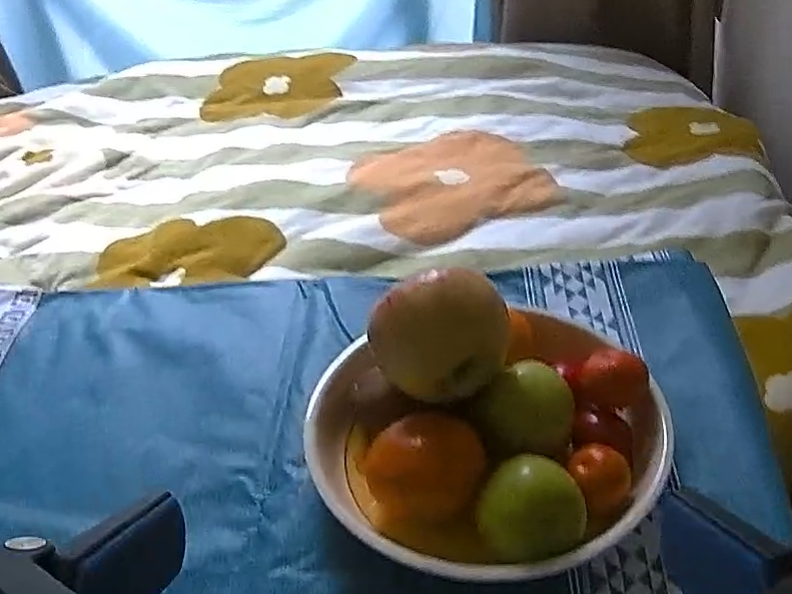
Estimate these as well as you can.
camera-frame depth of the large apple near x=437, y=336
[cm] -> About 37 cm.
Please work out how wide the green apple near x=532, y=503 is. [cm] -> About 5 cm.
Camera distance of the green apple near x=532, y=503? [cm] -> About 34 cm.
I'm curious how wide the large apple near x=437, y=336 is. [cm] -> About 7 cm.
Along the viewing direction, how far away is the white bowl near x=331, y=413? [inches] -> About 17 in.
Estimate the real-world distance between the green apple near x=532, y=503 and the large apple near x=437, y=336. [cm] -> About 9 cm.
